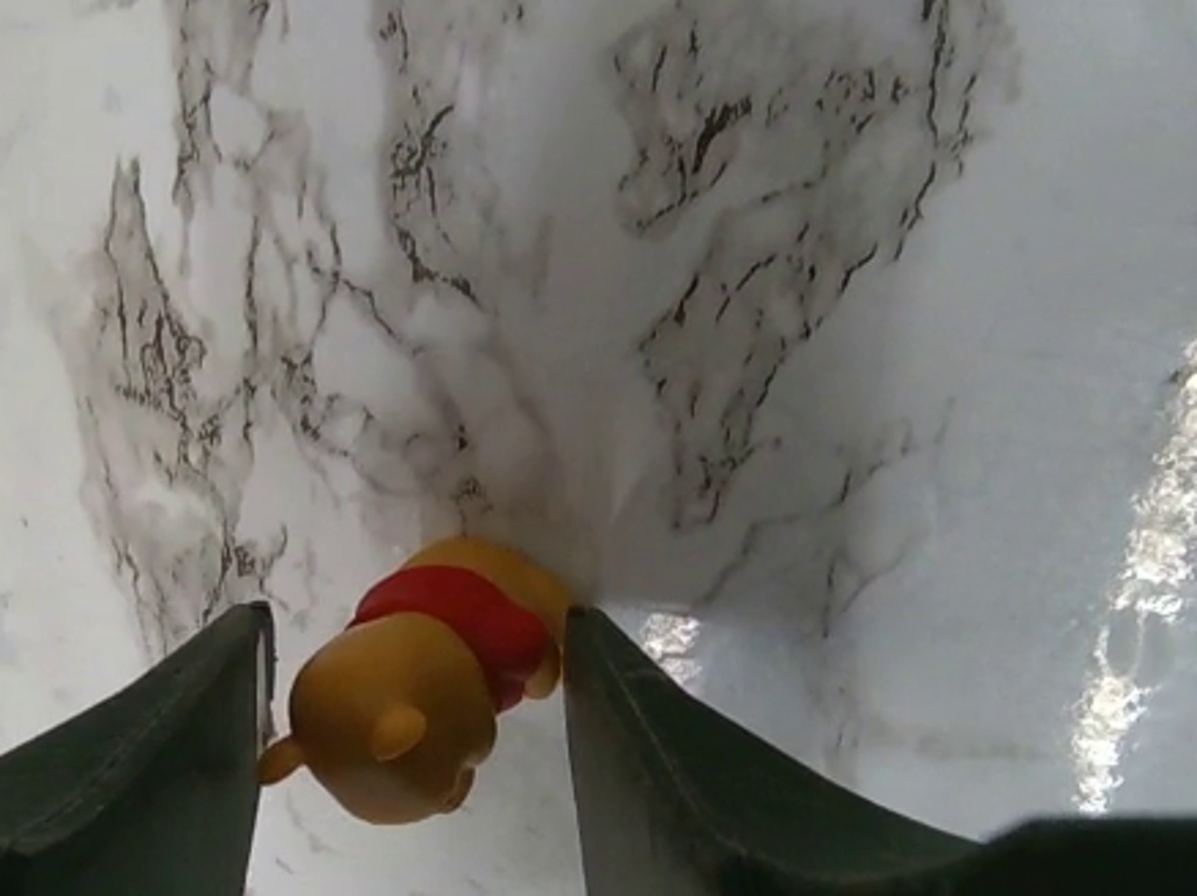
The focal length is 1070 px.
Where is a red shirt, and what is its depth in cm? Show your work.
Pixel: (504, 637)
Edge pixels: (383, 580), (535, 670)
Apparent size = √((535 - 383)² + (670 - 580)²) = 177 px
True size ≈ 2.4 cm
Depth = focal length · true size / apparent size = 1070 · 2.4 / 177 = 14.5 cm
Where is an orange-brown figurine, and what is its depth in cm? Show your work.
Pixel: (394, 706)
Edge pixels: (347, 630), (489, 745)
Apparent size = √((489 - 347)² + (745 - 630)²) = 183 px
True size ≈ 2.3 cm
Depth = focal length · true size / apparent size = 1070 · 2.3 / 183 = 13.4 cm
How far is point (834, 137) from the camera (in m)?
0.125
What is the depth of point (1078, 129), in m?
0.115
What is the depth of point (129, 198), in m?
0.166
